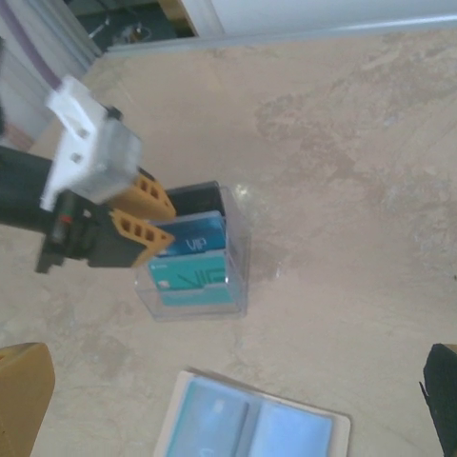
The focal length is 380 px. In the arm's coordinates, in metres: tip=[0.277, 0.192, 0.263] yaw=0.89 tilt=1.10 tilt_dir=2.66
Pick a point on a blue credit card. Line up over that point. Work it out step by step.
Blue credit card: pixel (197, 233)
Spot straight below the gripper: (357, 440)
Error right in the picture ≈ -0.119 m
Error up in the picture ≈ 0.180 m
Picture right, in the arm's axes = (cos(yaw), sin(yaw)) = (cos(0.89), sin(0.89)) = (0.629, 0.777)
Picture up, in the arm's axes = (-sin(yaw), cos(yaw)) = (-0.777, 0.629)
Move = error right × picture right + error up × picture up = -0.119 × (0.629, 0.777) + 0.180 × (-0.777, 0.629) = (-0.215, 0.021) m
New position = tip + move = (0.277, 0.192) + (-0.215, 0.021) = (0.062, 0.213) m
Length of the move = √((-0.215)² + 0.021²) = 0.216 m
Lined up to begin with (within 0.02 m)? 0.216 ≥ 0.02, so no
